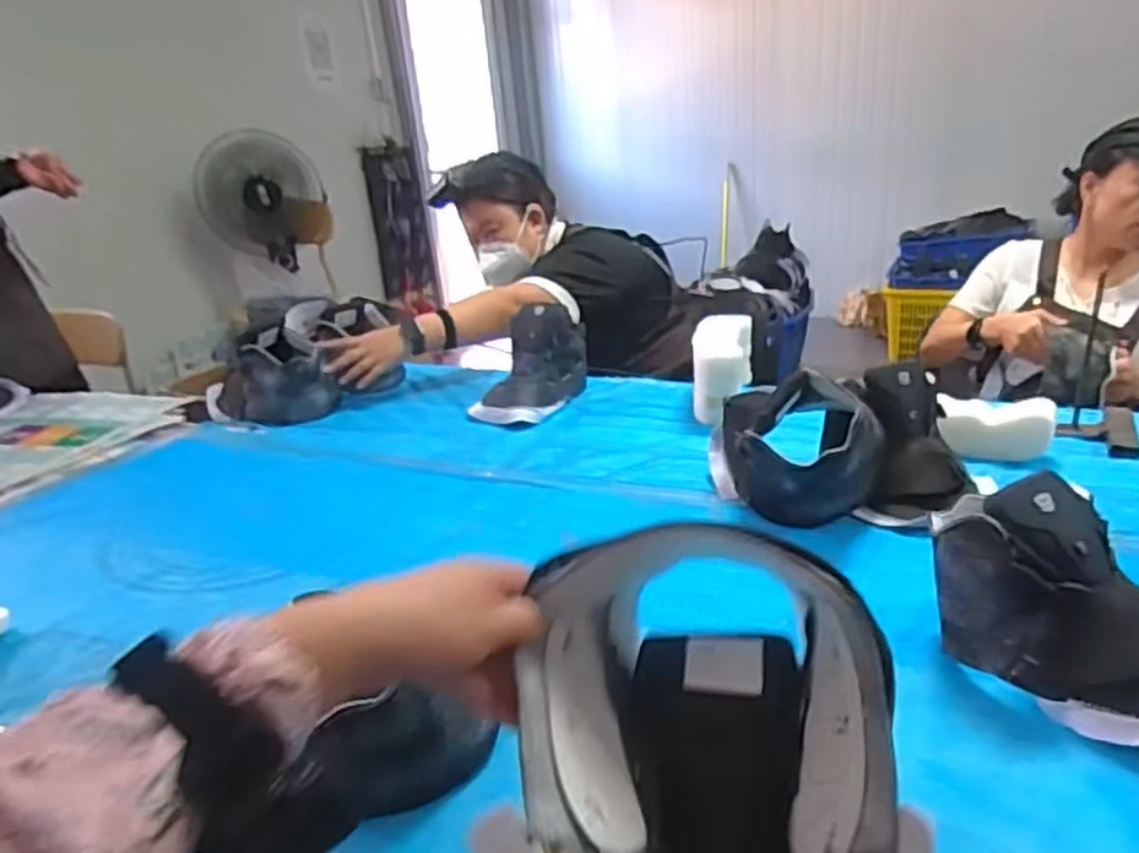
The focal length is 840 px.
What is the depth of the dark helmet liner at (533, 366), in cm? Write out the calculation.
Opposite edges: (565, 308), (505, 428)
Actual size ≈ 23.6 cm
Size in pixels = √((565 - 505)² + (428 - 308)²) = 134 px
Distance from the camera = focal length × actual size / size in pixels = 840 × 23.6 / 134 = 147.9 cm
